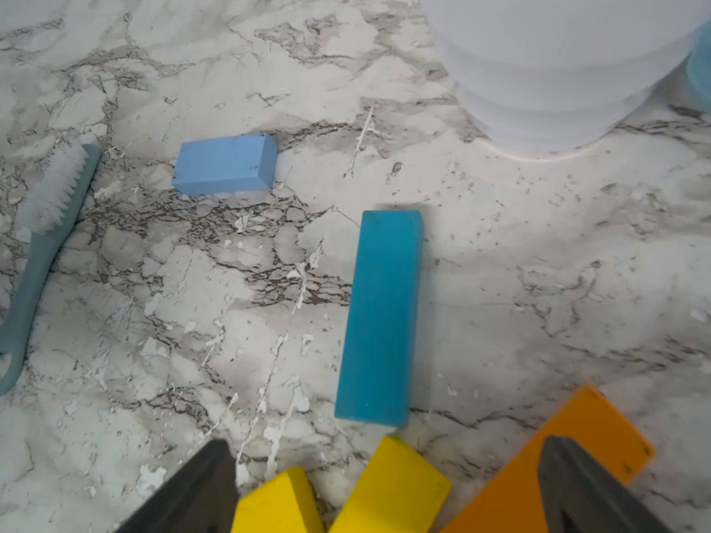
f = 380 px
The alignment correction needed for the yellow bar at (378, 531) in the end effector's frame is 0.1 cm left and 6.7 cm down.
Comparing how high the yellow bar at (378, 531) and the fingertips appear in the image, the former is lower.
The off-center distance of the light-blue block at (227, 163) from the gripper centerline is 9.1 cm left.
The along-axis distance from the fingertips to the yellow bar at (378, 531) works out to 2.2 cm.
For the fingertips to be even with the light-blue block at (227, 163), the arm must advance 15.7 cm.
